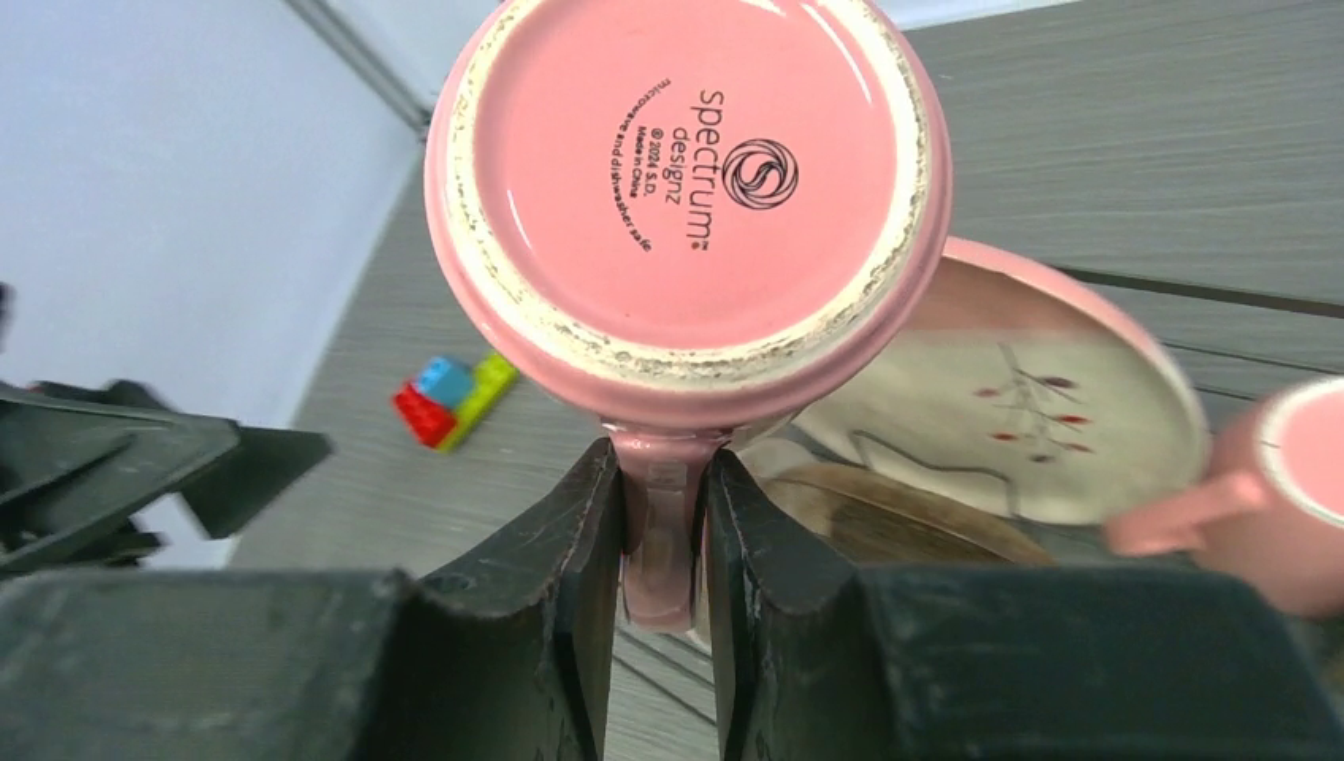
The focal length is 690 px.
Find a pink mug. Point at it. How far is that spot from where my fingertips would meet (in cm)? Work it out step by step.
Where the fingertips would meet: at (661, 460), depth: about 14.9 cm
Pink mug: at (688, 162), depth: about 10.5 cm
Forward = object depth - fingertip depth = 10.5 - 14.9 = -4.4 cm
Right of the fingertips: about 0.5 cm
Down from the fingertips: about -5.0 cm
Straight-line distance = sqrt(forward^2 + right^2 + down^2) = sqrt((-4.4)^2 + 0.5^2 + (-5.0)^2) = 6.7 cm
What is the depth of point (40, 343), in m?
0.58
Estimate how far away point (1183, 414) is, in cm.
24.3
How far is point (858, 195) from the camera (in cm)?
10.3
